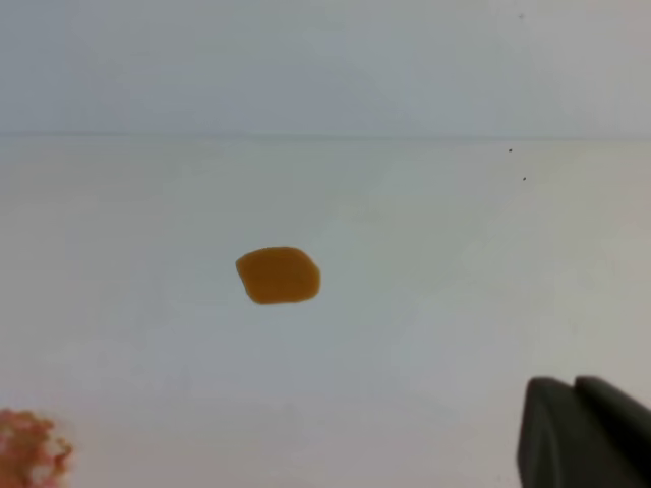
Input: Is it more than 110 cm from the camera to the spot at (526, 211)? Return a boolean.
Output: false
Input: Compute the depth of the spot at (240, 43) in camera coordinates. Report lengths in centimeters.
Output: approximately 51.0 cm
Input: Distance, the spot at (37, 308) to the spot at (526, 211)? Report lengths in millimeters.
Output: approximately 361 mm
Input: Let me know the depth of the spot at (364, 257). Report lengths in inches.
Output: approximately 17.0 in
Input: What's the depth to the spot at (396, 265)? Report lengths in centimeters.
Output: approximately 42.7 cm
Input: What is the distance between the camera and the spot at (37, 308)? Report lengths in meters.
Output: approximately 0.370 m
